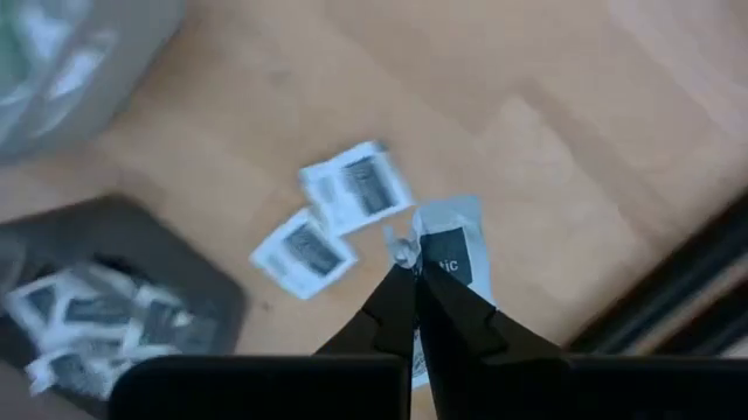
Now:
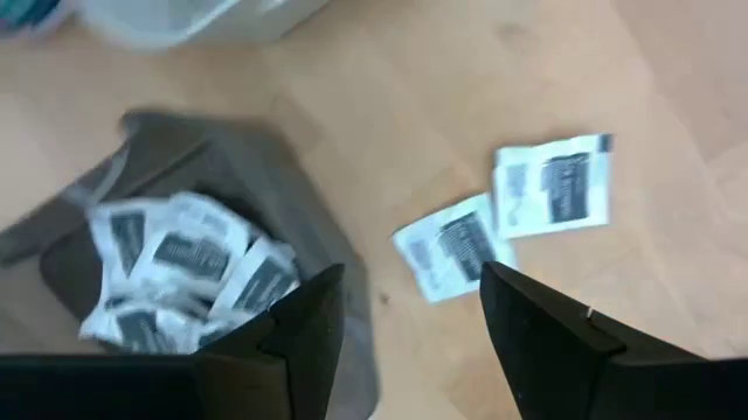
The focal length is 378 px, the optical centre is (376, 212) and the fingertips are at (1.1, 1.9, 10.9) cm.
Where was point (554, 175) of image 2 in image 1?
[351, 179]
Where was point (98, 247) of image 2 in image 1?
[22, 323]
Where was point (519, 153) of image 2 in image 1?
[318, 169]
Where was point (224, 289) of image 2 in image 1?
[127, 332]
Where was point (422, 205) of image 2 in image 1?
[265, 226]
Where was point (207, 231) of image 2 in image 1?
[98, 291]
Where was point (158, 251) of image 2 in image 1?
[67, 314]
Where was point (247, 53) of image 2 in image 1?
[84, 145]
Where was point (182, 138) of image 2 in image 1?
[59, 225]
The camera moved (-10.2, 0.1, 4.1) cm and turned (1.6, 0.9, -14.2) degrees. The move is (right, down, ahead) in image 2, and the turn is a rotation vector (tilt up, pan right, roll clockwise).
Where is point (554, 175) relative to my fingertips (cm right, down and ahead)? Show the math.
Same point in image 1: (351, 179)
Lens distortion: small
With the camera's turn undone = (351, 179) rotated by (-1.6, -0.9, 14.2) degrees = (353, 184)
Shift in x = 353 - 554 = -201 px
Pixels from centre = 353 - 376 = -23 px
Depth = (focal length * move right - pixels from centre * move ahead) / shift = (378 * (-10.2) - (-23) * 4.1) / (-201) = (-3855.6 - (-94.3)) / (-201) = -3761.3 / (-201) = 18.7 cm
Right of the camera = (x - centre x) * depth / focal length = (554 - 376) * 18.7 / 378 = 8.8 cm
Down from the camera = (y - centre y) * depth / focal length = (175 - 212) * 18.7 / 378 = -1.8 cm
Offset = (right, down, depth) - fingertips = (8.8, -1.8, 18.7) - (1.1, 1.9, 10.9) = (7.7, -3.7, 7.8) cm
Between the fingers? no
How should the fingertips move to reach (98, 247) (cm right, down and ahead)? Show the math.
Same point in image 1: (22, 323)
Lens distortion: small
With the camera's turn undone = (22, 323) rotated by (-1.6, -0.9, 14.2) degrees = (-9, 243)
Shift in x = -9 - 98 = -107 px
Pixels from centre = -9 - 376 = -385 px
Depth = (focal length * move right - pixels from centre * move ahead) / shift = (378 * (-10.2) - (-385) * 4.1) / (-107) = (-3855.6 - (-1578.5)) / (-107) = -2277.1 / (-107) = 21.3 cm
Right of the camera ≈ -15.9 cm
Down from the camera ≈ 2.0 cm
Offset = (right, down, depth) - fingertips = (-15.9, 2.0, 21.3) - (1.1, 1.9, 10.9) = (-17.0, 0.1, 10.4) cm
Between the fingers? no
